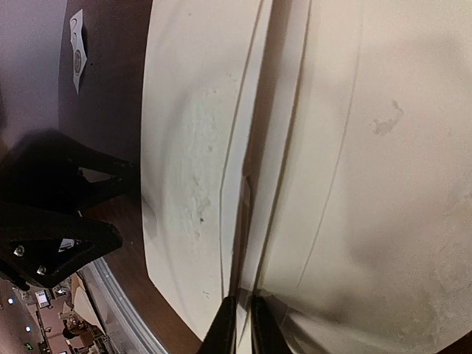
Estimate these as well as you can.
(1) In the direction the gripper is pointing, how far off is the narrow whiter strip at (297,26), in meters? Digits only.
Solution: 0.016
